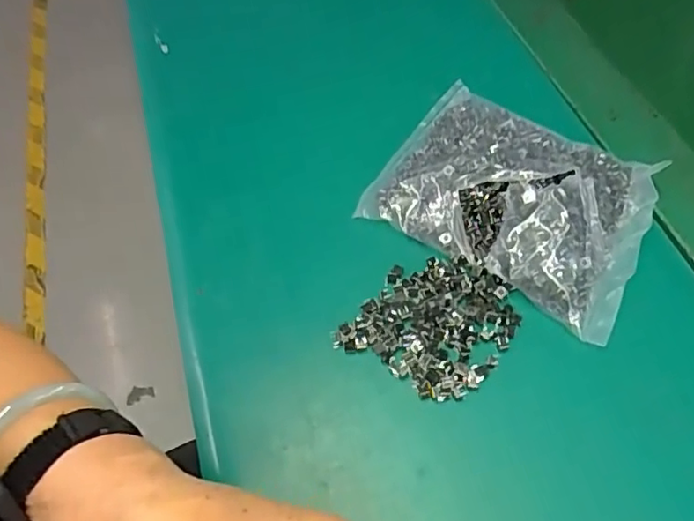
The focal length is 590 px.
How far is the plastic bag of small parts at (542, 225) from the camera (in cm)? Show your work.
Edge pixels: (384, 166), (637, 265)
True size ≈ 17.1 cm
Apparent size = √((637 - 384)² + (265 - 166)²) = 272 px
Distance = focal length · true size / apparent size = 590 · 17.1 / 272 = 37.1 cm
